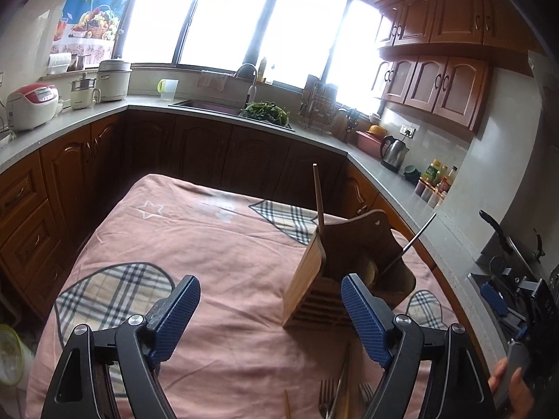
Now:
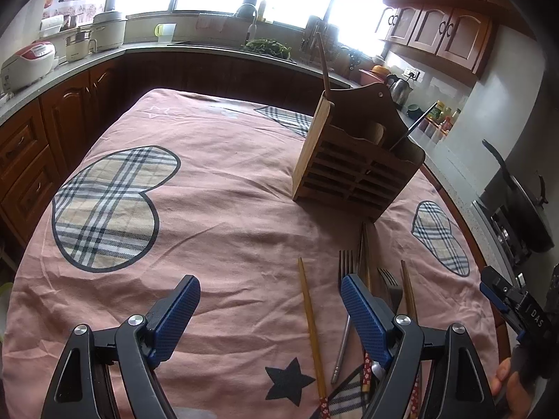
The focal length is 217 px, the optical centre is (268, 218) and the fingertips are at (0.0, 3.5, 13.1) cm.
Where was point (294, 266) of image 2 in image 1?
[280, 395]
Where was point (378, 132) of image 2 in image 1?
[370, 273]
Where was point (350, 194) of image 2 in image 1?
[337, 322]
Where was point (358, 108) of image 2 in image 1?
[352, 241]
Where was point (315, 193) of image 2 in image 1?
[303, 323]
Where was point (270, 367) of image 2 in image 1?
out of view
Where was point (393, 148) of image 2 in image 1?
[385, 272]
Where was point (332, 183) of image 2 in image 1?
[320, 317]
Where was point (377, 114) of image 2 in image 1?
[371, 242]
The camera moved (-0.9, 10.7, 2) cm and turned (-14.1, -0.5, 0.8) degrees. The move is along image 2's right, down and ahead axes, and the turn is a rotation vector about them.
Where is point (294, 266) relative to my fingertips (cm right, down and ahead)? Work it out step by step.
Same point in image 1: (280, 395)
Lens distortion: too large to triangulate
Estimated depth ≈ 22.0 cm
Right of the camera = (x − centre x) × depth ÷ focal length = (294 − 268) × 22.0 ÷ 217 = 2.6 cm
Down from the camera = (y − centre y) × depth ÷ focal length = (266 − 218) × 22.0 ÷ 217 = 4.9 cm
From the fingertips = (right, down, depth) − fingertips = (2.6, 4.9, 22.0) − (0.0, 3.5, 13.1) = (2.6, 1.4, 8.9) cm
Would closing now pinch that exact spot? no
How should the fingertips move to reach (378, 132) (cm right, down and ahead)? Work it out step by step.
Same point in image 1: (370, 273)
Lens distortion: too large to triangulate
Estimated depth ≈ 21.7 cm
Right of the camera ≈ 12.9 cm
Down from the camera ≈ -10.1 cm
From the fingertips = (right, down, depth) − fingertips = (12.9, -10.1, 21.7) − (0.0, 3.5, 13.1) = (12.9, -13.6, 8.6) cm
Would closing now pinch that exact spot? no
